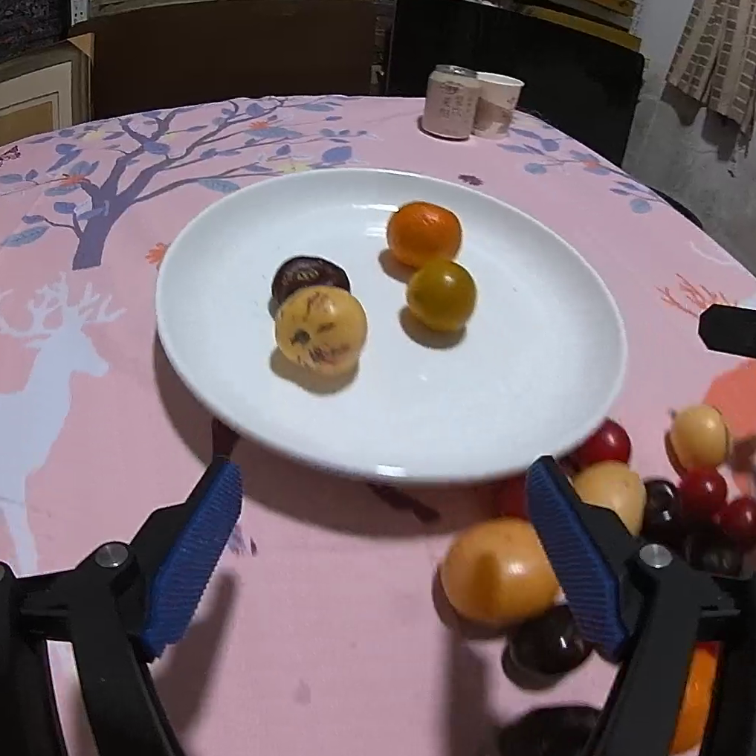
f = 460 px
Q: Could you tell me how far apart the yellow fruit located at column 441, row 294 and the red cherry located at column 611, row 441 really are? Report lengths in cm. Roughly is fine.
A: 11cm
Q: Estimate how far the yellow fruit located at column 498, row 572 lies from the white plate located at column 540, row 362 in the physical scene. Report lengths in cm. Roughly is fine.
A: 13cm
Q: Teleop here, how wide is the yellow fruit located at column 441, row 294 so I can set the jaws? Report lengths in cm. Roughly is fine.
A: 4cm
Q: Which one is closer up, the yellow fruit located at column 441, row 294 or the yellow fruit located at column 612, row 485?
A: The yellow fruit located at column 612, row 485
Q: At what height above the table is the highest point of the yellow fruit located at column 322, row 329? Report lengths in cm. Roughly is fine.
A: 5cm
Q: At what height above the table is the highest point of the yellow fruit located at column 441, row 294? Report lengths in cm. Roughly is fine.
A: 4cm
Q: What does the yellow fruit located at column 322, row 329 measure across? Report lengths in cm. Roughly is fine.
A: 4cm
